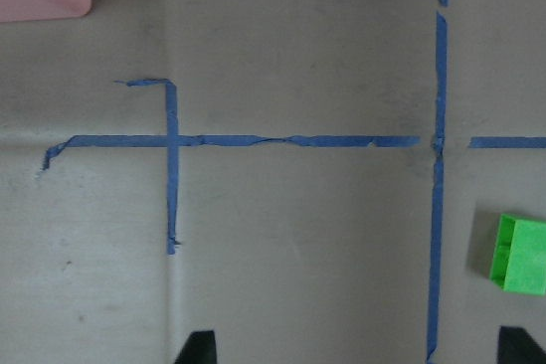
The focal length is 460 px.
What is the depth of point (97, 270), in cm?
41.8
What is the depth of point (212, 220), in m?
0.42
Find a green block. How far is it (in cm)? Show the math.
Position in the image: (524, 268)
Endpoints: (525, 293), (538, 221)
Size in pixels = sqrt((538 - 525)**2 + (293 - 221)**2) = 73 px
True size ~ 6.3 cm
Distance from the camera = focal length * true size / size in pixels = 460 * 6.3 / 73 = 39.7 cm
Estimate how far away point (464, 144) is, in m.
0.42
